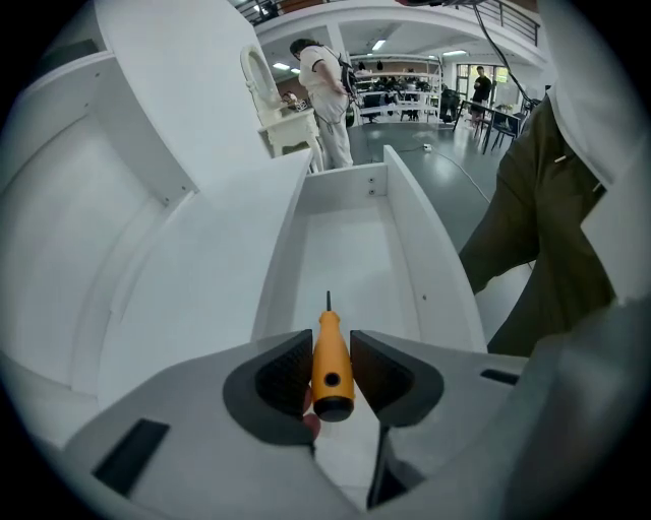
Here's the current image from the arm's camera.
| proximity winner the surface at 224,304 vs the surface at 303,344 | the surface at 303,344 |
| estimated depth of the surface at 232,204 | 0.226 m |
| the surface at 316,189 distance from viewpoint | 0.337 m |
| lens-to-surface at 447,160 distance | 1.614 m |
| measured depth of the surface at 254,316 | 0.106 m |
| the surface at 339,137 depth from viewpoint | 1.363 m |
